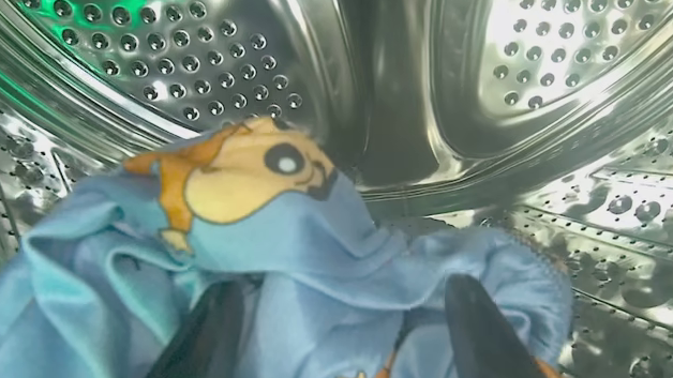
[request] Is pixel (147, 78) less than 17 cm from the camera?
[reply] No.
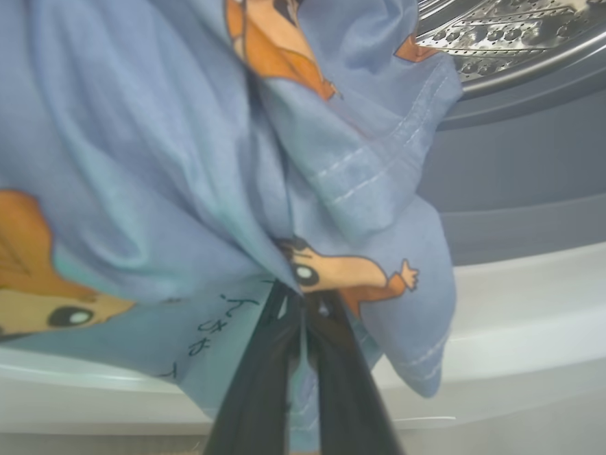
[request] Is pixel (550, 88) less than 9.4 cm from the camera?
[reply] No.
